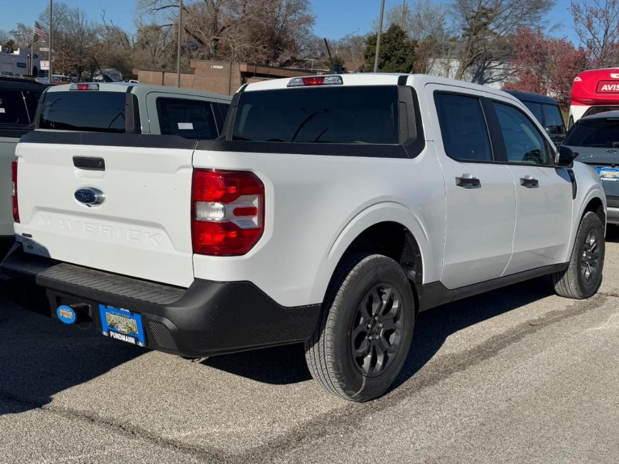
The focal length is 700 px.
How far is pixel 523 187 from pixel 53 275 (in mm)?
3324

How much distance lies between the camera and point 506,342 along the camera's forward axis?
17.2 ft

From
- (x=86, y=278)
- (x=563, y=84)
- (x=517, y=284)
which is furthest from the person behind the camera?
(x=563, y=84)

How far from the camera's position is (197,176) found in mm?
3199

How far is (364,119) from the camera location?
454 cm

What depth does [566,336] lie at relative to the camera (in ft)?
17.8

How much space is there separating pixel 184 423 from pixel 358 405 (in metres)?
0.99

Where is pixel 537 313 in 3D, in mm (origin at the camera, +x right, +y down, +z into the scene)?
(1988, 714, 6113)

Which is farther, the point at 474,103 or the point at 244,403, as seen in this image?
the point at 474,103

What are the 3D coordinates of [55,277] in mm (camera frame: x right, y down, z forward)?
(-1366, 246, 3779)

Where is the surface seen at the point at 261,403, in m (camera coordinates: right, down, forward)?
(-0.27, 0.98, 3.98)

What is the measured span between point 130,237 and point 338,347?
1.22 metres

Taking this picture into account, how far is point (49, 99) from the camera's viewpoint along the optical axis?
7.42 meters

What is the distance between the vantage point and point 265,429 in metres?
3.63

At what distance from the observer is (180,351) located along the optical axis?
11.0ft

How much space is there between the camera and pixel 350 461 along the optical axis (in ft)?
10.9

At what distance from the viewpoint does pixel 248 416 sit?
3801 mm

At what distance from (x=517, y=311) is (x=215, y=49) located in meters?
51.2

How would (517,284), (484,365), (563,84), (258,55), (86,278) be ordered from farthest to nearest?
(258,55)
(563,84)
(517,284)
(484,365)
(86,278)

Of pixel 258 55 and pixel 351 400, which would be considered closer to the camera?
pixel 351 400

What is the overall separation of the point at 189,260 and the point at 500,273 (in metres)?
2.72

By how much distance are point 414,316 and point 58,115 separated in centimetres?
477

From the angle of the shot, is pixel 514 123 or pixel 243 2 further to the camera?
pixel 243 2
